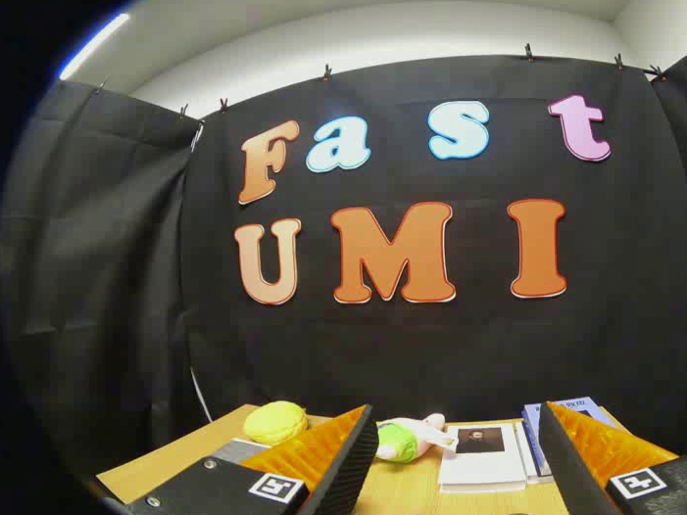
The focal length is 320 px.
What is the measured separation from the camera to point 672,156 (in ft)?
1.808

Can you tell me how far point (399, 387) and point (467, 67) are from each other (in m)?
1.217

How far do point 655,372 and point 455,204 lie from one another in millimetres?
838

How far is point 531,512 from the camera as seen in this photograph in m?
0.281

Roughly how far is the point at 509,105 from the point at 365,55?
65.3 cm

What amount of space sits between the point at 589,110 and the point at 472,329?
88.4 cm

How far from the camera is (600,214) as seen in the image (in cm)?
66.5

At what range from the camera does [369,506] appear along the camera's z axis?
40.3 centimetres

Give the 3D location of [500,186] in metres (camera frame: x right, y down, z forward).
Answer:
(0.416, -0.233, 0.787)

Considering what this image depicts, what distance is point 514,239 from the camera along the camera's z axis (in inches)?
29.92

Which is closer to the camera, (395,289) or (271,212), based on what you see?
(395,289)

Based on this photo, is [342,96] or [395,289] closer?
[395,289]

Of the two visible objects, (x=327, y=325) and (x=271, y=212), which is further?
(x=271, y=212)

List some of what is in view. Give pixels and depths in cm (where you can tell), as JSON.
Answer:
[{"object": "white booklet", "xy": [481, 461], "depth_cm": 44.5}, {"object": "blue book", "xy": [532, 430]}, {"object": "yellow round plush", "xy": [274, 422], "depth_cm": 66.6}]

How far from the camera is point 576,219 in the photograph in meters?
0.693

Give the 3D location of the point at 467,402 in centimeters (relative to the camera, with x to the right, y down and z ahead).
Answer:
(32.0, 47.2, 76.5)

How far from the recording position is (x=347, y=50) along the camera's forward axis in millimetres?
1109

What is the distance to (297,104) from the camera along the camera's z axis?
112.4 cm
